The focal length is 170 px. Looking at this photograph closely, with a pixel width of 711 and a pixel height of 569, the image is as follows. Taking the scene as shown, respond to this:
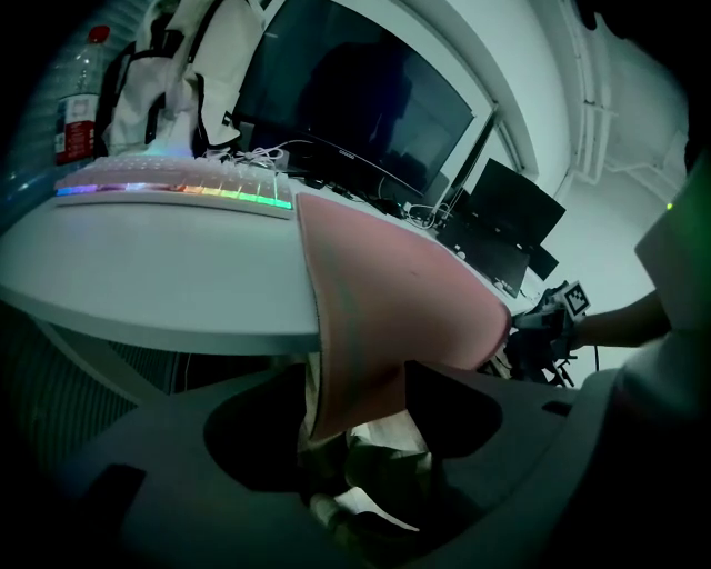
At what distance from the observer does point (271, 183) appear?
0.179 metres

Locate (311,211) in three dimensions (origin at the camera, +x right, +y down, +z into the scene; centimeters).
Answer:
(-5.6, -9.1, 19.7)

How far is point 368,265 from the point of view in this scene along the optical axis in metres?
0.131

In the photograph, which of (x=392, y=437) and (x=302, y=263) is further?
(x=392, y=437)

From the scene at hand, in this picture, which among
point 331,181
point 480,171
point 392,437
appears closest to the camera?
point 331,181

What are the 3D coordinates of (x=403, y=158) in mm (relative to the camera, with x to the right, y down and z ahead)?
(141, -377, 425)

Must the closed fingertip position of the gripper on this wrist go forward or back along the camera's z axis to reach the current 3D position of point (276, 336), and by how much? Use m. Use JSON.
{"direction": "back", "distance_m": 0.033}

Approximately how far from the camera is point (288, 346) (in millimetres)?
94

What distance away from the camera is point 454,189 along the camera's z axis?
3.470 feet

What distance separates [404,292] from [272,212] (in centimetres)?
15.2

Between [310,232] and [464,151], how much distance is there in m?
1.218

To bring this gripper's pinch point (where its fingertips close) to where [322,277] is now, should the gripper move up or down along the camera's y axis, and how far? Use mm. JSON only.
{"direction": "up", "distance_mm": 58}

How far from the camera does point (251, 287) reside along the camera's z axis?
0.087m

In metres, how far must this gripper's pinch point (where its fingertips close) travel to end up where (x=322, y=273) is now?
0.070

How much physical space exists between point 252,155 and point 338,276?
1.465ft

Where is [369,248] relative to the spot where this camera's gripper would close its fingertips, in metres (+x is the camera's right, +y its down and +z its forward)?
(0.003, -0.086, 0.040)

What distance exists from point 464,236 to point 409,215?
10.01 inches

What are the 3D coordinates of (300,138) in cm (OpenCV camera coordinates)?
(-13.6, -35.4, 32.1)

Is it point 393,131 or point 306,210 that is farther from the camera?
point 393,131

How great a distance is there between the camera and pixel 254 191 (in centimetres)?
15.2

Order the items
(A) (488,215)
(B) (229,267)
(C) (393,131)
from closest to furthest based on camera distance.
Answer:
(B) (229,267), (C) (393,131), (A) (488,215)

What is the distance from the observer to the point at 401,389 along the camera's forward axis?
0.315ft

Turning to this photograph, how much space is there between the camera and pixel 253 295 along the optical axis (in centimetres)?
8.4

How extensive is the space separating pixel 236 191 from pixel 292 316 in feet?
0.495

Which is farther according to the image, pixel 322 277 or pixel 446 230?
pixel 446 230

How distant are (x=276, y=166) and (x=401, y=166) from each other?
0.382 metres

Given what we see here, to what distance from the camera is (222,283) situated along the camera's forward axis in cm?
7.9
